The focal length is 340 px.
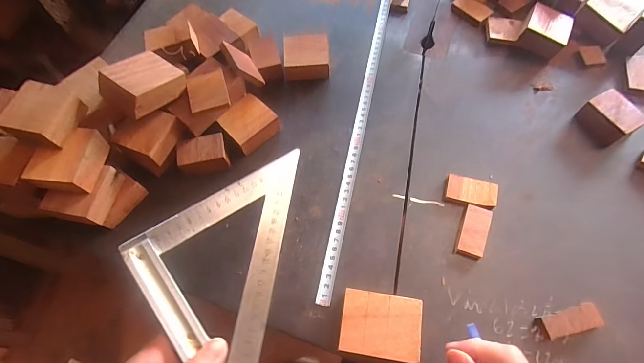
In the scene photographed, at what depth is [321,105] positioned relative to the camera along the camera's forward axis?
463 mm

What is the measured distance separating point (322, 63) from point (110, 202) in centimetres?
30.4

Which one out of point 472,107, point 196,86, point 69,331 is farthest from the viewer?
point 69,331

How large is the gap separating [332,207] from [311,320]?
0.123 m

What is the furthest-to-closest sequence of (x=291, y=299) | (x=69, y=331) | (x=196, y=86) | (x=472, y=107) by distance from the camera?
1. (x=69, y=331)
2. (x=472, y=107)
3. (x=196, y=86)
4. (x=291, y=299)

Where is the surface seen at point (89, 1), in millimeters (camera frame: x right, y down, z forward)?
(-476, -368, 701)

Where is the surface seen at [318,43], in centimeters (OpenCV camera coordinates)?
(-0.4, -18.8, 46.8)

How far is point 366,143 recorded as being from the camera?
43.1 cm

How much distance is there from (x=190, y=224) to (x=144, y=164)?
14.4 centimetres

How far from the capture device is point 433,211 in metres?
0.390

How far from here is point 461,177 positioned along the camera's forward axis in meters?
0.396

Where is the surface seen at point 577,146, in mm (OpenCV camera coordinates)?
(312, -43, 418)

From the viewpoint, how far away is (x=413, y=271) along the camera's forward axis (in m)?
0.363

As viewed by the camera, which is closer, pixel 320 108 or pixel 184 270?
pixel 184 270

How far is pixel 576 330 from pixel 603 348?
3.4 centimetres

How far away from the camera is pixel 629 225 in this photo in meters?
0.376

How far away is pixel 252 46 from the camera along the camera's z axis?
478 mm

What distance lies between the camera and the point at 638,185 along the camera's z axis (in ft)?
1.292

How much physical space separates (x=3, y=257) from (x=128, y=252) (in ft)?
4.079

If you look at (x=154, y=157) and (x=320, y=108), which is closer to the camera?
(x=154, y=157)

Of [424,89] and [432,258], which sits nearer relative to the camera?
[432,258]

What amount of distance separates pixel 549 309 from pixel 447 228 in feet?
0.397

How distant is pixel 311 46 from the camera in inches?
18.34
